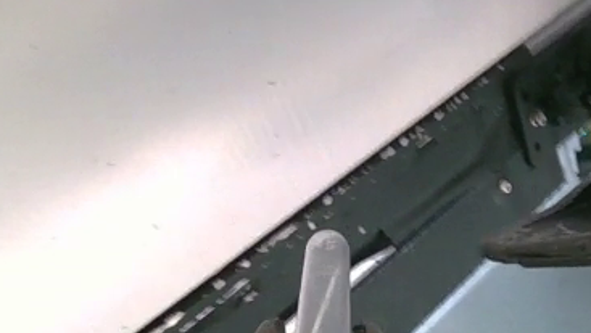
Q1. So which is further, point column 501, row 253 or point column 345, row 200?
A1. Point column 345, row 200.

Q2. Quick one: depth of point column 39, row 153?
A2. 30.2cm.

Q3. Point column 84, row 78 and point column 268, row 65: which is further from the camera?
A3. Point column 268, row 65.

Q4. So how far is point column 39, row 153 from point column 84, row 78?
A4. 3.8cm.

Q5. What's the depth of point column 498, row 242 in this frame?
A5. 16.9cm.

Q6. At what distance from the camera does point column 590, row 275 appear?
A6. 57.7cm.

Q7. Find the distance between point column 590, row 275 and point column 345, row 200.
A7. 29.3cm.

